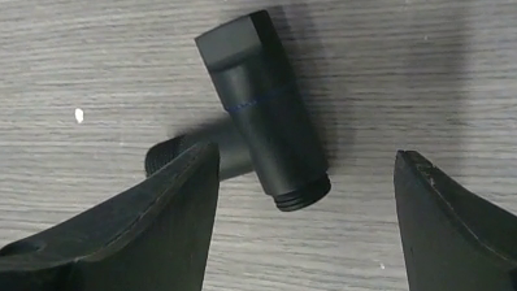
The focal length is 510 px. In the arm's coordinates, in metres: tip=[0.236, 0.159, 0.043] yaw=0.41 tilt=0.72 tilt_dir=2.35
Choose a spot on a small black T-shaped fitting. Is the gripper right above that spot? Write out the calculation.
Small black T-shaped fitting: pixel (260, 111)
Spot straight below the gripper: (320, 149)
Error right in the picture ≈ -0.016 m
Error up in the picture ≈ 0.013 m
Picture right, in the arm's axes = (cos(yaw), sin(yaw)) = (cos(0.41), sin(0.41)) = (0.917, 0.399)
Picture up, in the arm's axes = (-sin(yaw), cos(yaw)) = (-0.399, 0.917)
Move = error right * picture right + error up * picture up = -0.016 * (0.917, 0.399) + 0.013 * (-0.399, 0.917) = (-0.020, 0.006) m
Target = tip + move = (0.236, 0.159) + (-0.020, 0.006) = (0.216, 0.165) m
Distance to move = sqrt((-0.020)^2 + 0.006^2) = 0.021 m
Lined up (within 0.02 m)? 0.021 >= 0.02, so no
